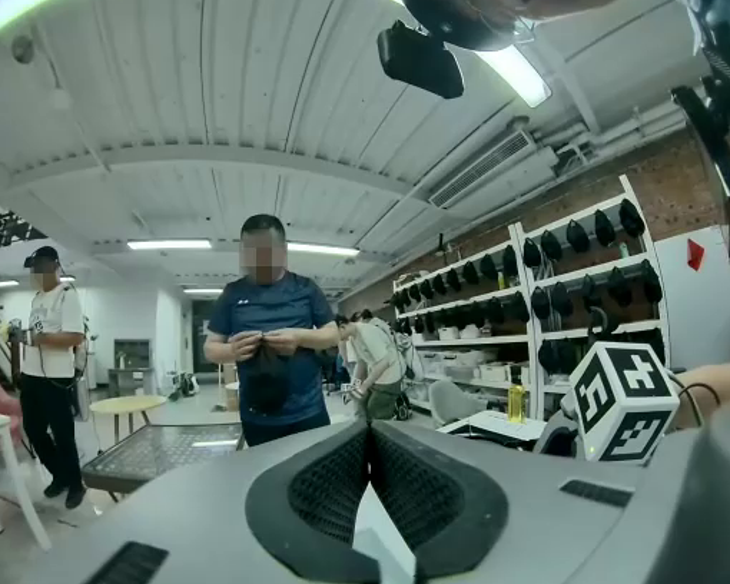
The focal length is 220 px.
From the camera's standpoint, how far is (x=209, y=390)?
4435mm

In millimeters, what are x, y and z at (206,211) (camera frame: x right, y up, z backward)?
(-2167, 1166, -2564)

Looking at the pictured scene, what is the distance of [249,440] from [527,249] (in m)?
2.269

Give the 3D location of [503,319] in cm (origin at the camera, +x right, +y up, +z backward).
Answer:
(129.0, -23.8, -181.0)

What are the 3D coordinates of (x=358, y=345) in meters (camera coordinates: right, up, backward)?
(-0.057, -0.471, -1.858)

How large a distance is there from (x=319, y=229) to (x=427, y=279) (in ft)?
6.382

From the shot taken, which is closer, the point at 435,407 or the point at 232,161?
the point at 435,407

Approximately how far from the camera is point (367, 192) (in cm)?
271.1

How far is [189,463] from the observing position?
54.0 centimetres

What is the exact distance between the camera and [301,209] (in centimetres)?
294.7

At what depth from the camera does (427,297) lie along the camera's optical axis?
2.772 meters

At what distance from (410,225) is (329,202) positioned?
1.431 m

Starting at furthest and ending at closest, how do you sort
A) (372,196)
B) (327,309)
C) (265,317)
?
(372,196) → (327,309) → (265,317)

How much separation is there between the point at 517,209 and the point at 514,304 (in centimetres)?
144.6

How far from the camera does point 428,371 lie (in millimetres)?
2624

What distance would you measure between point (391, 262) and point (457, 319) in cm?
253.4

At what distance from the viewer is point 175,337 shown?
13.101 ft

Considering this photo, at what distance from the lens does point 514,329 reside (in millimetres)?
2164

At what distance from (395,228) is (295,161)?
2.122 metres

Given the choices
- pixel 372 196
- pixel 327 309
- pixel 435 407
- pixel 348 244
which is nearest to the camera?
pixel 327 309

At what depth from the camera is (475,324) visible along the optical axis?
2.053 m

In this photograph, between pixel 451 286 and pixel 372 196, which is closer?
pixel 451 286

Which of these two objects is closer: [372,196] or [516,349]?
[516,349]
